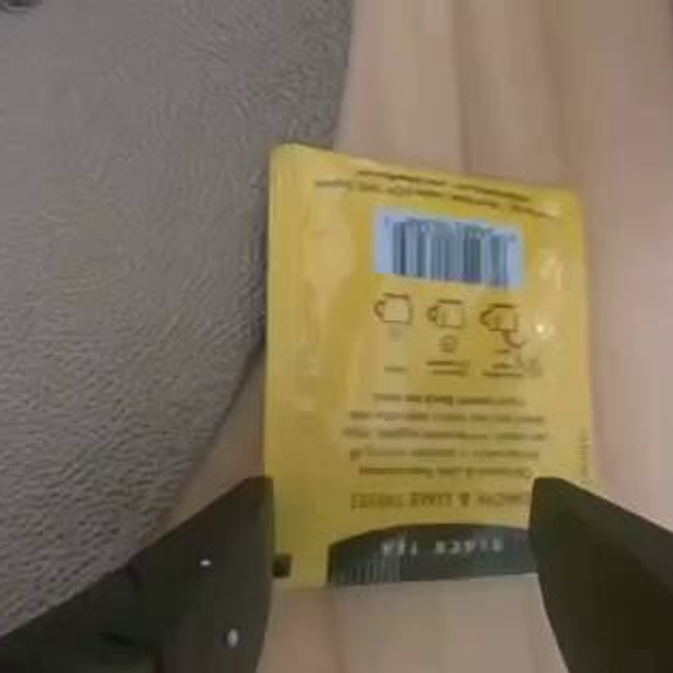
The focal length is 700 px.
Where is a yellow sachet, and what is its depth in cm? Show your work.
Location: (428, 404)
Opposite edges: (430, 171), (430, 577)
Span in pixels = 577 - 171 = 406 px
Actual span ≈ 7.2 cm
Distance from the camera = focal length · actual span / span in pixels = 700 · 7.2 / 406 = 12.4 cm
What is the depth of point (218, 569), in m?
0.073
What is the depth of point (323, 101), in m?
0.125
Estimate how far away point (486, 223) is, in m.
0.128
